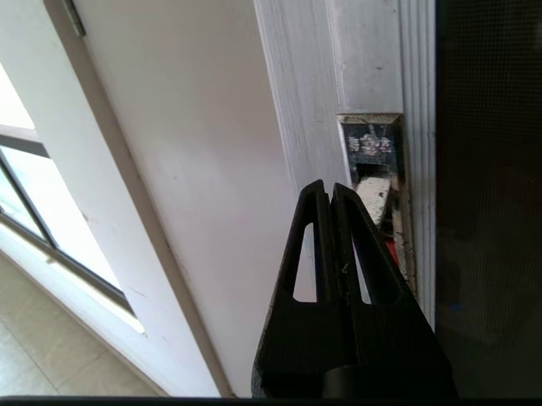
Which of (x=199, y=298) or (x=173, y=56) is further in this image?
(x=199, y=298)

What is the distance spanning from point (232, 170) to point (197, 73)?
14.8cm

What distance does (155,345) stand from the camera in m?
1.296

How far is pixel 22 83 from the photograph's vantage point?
925mm

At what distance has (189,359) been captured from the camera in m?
1.129

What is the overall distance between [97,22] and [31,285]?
281.1cm

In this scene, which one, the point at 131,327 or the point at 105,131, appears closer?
the point at 105,131

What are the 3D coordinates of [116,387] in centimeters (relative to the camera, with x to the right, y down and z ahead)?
(-75.7, 90.8, 184.4)

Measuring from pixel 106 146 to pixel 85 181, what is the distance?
0.228 m

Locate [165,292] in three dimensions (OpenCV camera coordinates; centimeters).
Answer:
(-27.3, 23.4, 97.6)

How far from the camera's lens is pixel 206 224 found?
71.6 cm

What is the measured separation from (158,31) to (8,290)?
10.000 ft

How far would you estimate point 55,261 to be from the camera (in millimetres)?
2139

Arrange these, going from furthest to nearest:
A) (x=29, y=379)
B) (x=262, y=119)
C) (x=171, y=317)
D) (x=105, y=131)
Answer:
1. (x=29, y=379)
2. (x=171, y=317)
3. (x=105, y=131)
4. (x=262, y=119)

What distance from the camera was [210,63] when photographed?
501mm

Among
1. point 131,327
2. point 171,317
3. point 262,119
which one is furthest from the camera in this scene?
point 131,327

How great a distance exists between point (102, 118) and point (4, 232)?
255.3 centimetres

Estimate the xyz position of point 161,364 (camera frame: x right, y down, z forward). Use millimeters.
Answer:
(-408, 604, 1393)

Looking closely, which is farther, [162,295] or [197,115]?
[162,295]

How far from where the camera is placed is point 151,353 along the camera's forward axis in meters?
1.396

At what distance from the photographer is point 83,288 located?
176.3cm

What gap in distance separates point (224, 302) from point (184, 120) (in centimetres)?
42.7

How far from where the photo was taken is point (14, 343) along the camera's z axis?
2.330 meters
